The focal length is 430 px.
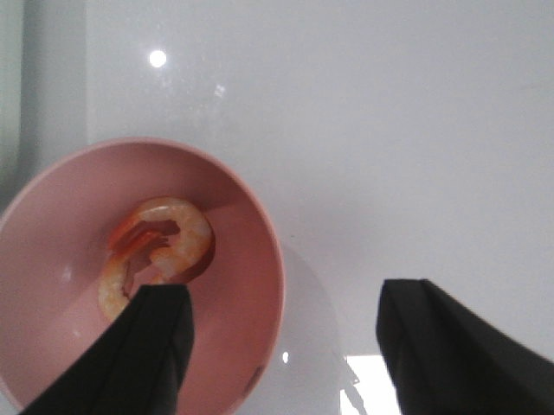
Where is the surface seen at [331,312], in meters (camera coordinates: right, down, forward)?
(0.032, 0.064, 0.238)

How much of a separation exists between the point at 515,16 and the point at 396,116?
3.81 inches

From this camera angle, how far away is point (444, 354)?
0.264ft

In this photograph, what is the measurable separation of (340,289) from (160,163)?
11.9 cm

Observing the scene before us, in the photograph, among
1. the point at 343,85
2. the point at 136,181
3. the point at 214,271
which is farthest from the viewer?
the point at 343,85

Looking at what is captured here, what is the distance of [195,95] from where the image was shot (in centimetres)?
26.1

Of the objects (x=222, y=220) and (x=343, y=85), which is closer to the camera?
(x=222, y=220)

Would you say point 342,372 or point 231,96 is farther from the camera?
point 231,96

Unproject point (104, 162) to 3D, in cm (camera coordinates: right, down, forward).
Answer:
(-8.0, -1.7, 20.2)

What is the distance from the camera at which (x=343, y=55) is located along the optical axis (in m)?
0.263

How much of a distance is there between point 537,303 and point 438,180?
0.084m

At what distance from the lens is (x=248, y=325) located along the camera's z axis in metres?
0.209

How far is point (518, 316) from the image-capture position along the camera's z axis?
23.2cm

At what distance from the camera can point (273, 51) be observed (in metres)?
0.266

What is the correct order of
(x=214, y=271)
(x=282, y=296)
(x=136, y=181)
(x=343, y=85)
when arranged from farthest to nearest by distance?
(x=343, y=85), (x=214, y=271), (x=136, y=181), (x=282, y=296)

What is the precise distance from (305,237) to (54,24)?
0.691 ft

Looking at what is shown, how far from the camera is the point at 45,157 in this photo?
255 millimetres

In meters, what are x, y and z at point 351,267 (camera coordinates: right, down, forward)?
(0.044, 0.040, 0.242)

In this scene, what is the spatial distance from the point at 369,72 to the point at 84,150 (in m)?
0.167

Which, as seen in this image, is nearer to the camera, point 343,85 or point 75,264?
point 75,264

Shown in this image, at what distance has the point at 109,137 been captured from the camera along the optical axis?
25.7 cm

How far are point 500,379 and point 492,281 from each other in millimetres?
187

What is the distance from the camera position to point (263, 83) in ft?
0.860
